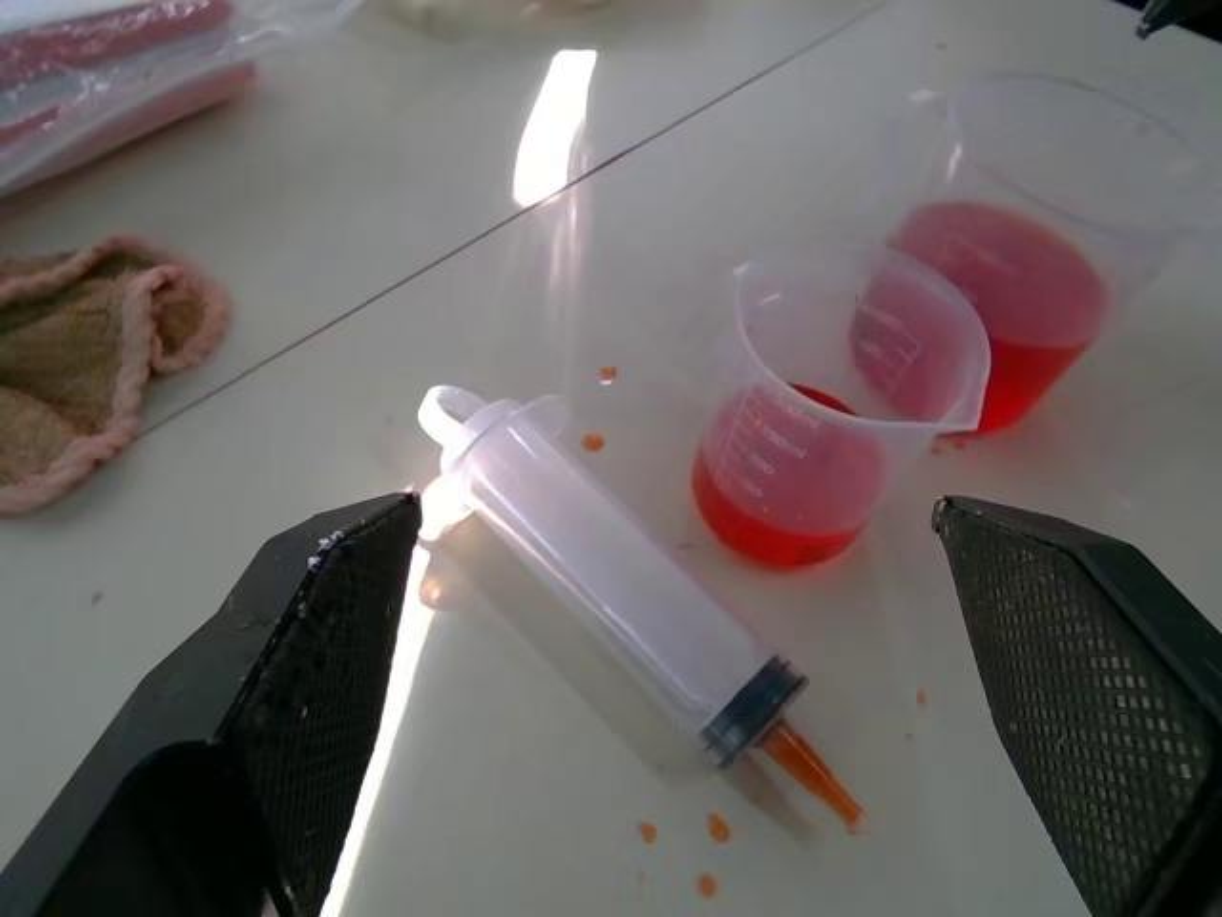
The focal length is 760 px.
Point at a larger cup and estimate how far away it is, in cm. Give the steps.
Position in the image: (854, 354)
Endpoints: (809, 562), (877, 248)
Span in pixels = √((877 − 809)² + (562 − 248)²) = 321 px
True span ≈ 10.9 cm
Distance from the camera = focal length × true span / span in pixels = 760 × 10.9 / 321 = 25.8 cm
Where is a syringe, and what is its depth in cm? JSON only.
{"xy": [728, 688], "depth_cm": 21.2}
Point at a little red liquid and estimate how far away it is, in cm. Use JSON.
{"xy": [1051, 281], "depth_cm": 25.9}
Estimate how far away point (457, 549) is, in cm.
26.5
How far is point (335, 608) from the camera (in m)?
0.072
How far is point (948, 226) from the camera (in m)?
0.270
